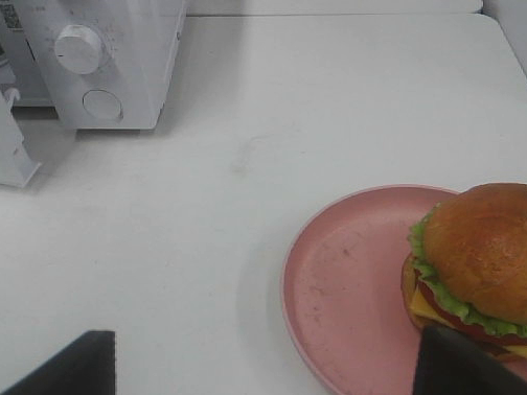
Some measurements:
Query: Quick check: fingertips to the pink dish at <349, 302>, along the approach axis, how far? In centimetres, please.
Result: 25.1 cm
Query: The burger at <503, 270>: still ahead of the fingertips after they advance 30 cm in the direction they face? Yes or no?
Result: No
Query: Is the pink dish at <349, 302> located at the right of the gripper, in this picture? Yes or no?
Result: Yes
